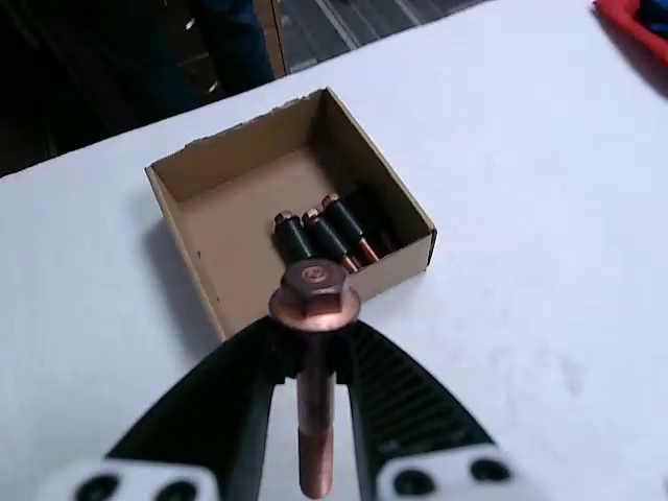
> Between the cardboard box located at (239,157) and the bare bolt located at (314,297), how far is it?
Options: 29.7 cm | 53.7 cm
29.7 cm
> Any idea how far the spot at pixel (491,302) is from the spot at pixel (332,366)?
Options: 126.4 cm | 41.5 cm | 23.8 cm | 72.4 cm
23.8 cm
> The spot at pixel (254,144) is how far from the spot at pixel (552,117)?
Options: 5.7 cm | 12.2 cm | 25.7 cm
25.7 cm
